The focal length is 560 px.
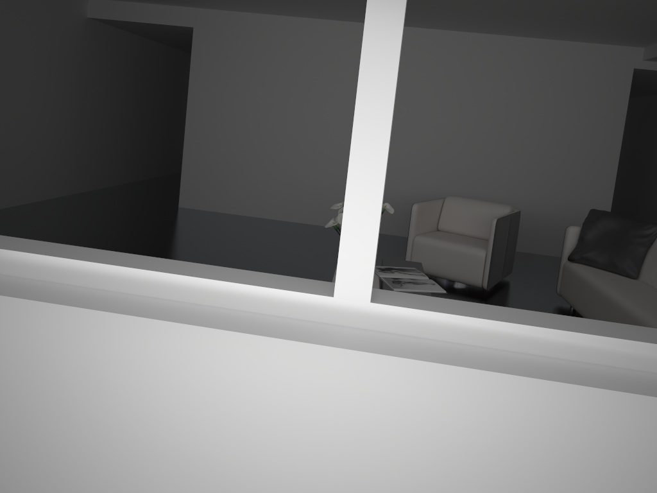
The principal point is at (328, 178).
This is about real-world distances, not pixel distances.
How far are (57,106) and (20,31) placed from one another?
1058mm

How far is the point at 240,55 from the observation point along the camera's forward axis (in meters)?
6.95

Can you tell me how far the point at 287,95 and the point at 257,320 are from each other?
19.3ft

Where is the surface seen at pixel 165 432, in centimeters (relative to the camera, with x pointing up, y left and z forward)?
(-74, 48, 165)

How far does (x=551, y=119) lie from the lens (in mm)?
6567

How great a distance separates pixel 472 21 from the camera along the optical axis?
596 centimetres

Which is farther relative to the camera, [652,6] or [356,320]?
[652,6]

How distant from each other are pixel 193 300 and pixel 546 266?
5.55 metres

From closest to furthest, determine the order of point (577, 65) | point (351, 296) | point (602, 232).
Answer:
point (351, 296) → point (602, 232) → point (577, 65)

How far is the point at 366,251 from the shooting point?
47.6 inches

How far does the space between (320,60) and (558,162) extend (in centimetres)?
306

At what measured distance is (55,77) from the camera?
6.65m

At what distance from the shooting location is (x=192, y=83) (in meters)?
7.06

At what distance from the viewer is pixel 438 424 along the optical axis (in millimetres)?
1546

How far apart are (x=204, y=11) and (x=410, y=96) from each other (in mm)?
2732

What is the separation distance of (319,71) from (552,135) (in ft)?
9.34

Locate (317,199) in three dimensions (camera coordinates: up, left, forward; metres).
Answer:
(-0.26, 0.14, 7.00)

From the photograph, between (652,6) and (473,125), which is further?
(473,125)

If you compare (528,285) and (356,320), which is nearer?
(356,320)

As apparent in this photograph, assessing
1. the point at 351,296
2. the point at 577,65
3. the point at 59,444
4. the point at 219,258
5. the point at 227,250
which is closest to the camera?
the point at 351,296

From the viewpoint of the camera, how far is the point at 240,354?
5.25 ft

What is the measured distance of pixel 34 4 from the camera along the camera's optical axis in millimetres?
6127

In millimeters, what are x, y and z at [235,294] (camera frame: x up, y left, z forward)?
(-256, 206, 1253)
